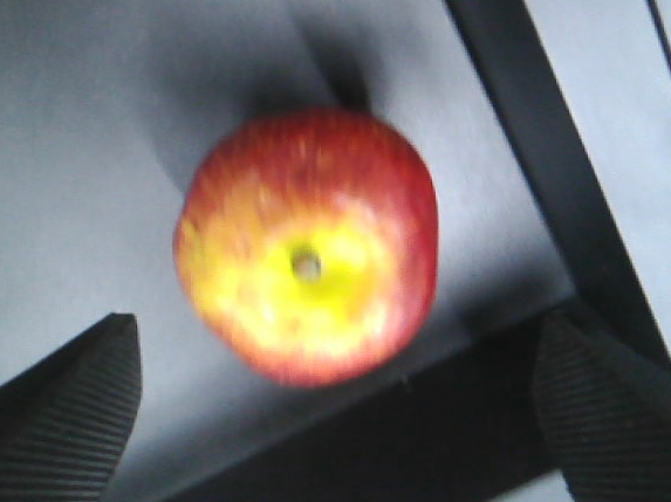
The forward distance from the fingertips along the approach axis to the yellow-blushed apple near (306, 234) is 1.9 cm.
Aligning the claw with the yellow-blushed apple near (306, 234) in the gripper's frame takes 0.7 cm left and 2.0 cm up.
